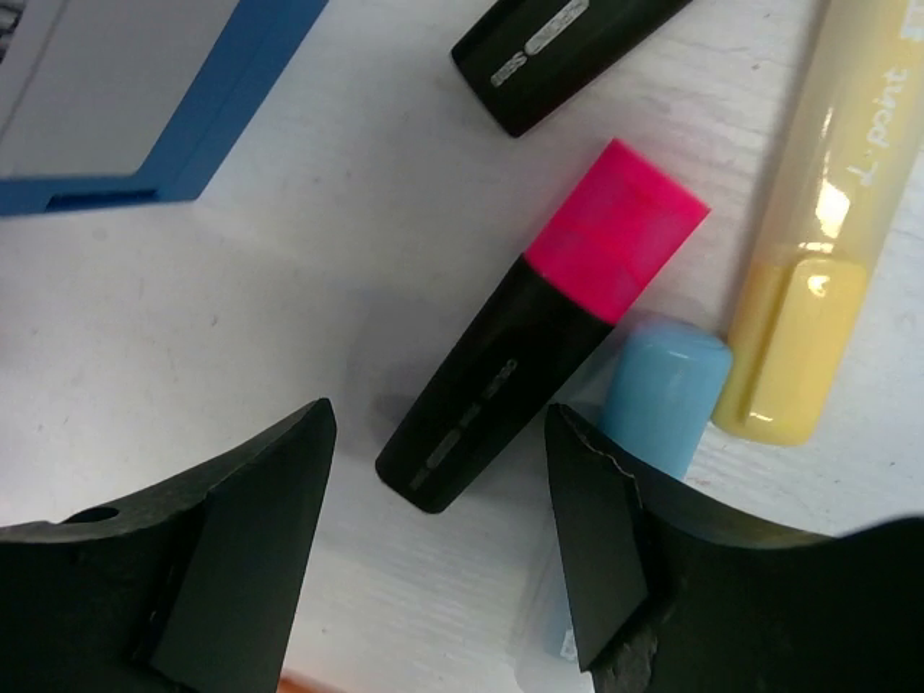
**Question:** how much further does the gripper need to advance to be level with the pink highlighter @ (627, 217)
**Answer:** 0.015 m.

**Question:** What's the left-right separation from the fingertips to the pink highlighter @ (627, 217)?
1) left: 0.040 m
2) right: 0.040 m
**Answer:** 2

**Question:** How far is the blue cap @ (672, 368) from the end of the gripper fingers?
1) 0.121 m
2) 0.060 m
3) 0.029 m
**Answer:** 2

